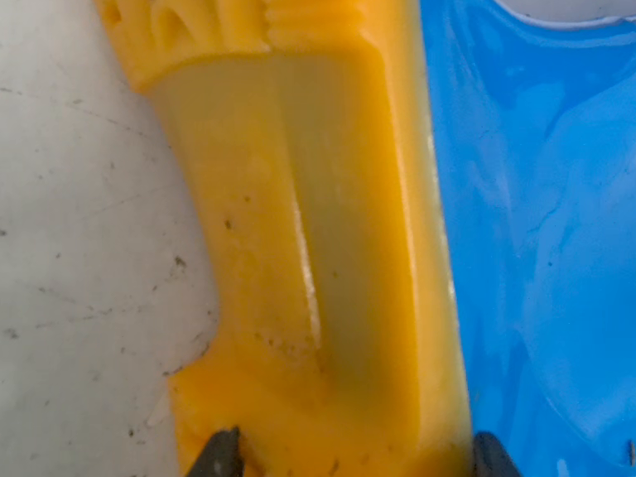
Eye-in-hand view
(1) How far is the orange sole at (294,72) from where the picture was taken in m? Roughly is fine.
Solution: 0.07 metres
(2) Where along the depth axis is the point at (528,13), counting from the camera in m? Roughly is fine.
Solution: 0.18 metres
(3) How much distance separates the camera from the point at (209,312) in m? Roughly is fine.
Solution: 0.13 metres
